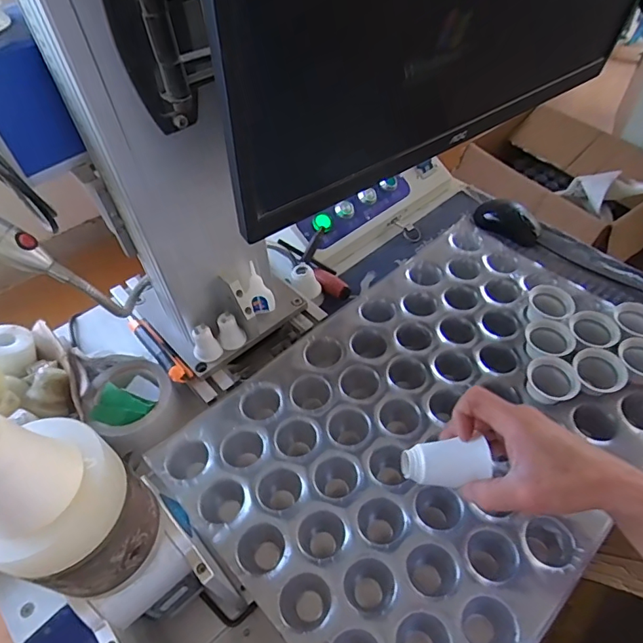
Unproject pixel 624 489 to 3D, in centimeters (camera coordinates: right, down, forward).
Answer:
(22.1, 12.3, 33.5)

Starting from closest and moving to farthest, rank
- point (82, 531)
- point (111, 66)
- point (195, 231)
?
point (82, 531) < point (111, 66) < point (195, 231)

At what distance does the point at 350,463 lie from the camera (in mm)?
478

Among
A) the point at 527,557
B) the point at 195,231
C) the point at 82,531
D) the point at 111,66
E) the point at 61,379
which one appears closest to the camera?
the point at 82,531

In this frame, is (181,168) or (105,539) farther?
(181,168)

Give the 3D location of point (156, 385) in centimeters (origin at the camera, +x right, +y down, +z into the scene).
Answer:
(-19.0, 7.4, 53.9)

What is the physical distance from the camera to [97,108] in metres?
0.36

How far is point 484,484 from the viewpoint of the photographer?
35.6 cm

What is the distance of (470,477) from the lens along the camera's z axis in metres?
0.37

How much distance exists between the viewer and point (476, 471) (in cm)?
37.1

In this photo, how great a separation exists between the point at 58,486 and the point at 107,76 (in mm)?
289

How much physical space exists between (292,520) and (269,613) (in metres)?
0.08

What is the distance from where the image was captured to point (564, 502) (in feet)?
1.10

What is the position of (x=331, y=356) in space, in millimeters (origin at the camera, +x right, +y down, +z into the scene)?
(13, 45, 587)

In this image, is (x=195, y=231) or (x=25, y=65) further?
(x=195, y=231)

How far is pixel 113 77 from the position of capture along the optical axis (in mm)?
355

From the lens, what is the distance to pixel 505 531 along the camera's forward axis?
42.8 centimetres

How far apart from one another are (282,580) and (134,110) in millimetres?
412

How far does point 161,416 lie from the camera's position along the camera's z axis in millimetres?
513

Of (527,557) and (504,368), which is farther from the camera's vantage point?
(504,368)

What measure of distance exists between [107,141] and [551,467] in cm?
42.2

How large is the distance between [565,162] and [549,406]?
1.71 meters

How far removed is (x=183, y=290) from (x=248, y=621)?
0.34m
